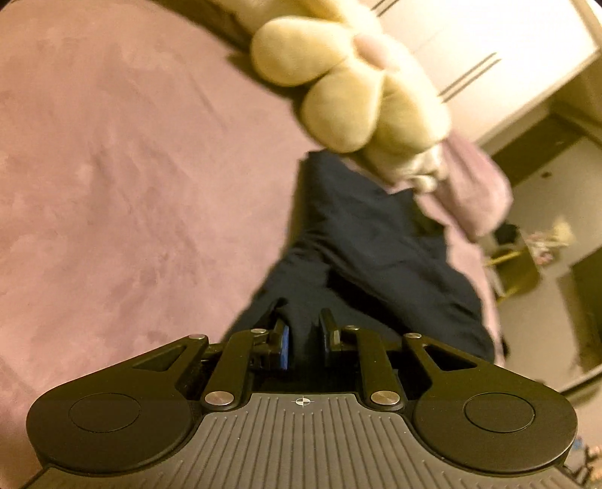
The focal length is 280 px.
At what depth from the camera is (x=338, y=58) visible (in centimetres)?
45.0

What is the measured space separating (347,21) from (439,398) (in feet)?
2.068

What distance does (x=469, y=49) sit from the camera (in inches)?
52.92

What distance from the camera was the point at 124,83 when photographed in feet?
0.852

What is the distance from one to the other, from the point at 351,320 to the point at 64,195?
29.9 centimetres

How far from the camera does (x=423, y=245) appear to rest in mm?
502

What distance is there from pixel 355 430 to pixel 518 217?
3124 millimetres

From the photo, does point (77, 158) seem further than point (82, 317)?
Yes

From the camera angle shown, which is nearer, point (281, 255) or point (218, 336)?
point (218, 336)

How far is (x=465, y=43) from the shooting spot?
1323mm

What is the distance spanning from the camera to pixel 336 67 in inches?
18.04

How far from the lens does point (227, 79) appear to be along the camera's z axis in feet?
1.367

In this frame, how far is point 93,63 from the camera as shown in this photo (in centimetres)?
23.6

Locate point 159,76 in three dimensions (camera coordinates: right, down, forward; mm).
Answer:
(-201, -243, 308)

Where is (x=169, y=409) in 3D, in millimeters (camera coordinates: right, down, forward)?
(-31, 38, 53)

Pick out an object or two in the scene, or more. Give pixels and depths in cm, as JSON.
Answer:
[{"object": "mauve bed", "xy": [132, 188], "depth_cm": 21.6}, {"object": "dark navy jacket", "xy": [376, 248], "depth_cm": 34.2}, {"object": "cream plush toy", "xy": [350, 87], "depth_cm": 46.0}]

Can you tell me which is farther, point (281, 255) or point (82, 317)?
point (281, 255)

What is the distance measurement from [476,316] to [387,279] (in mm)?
287
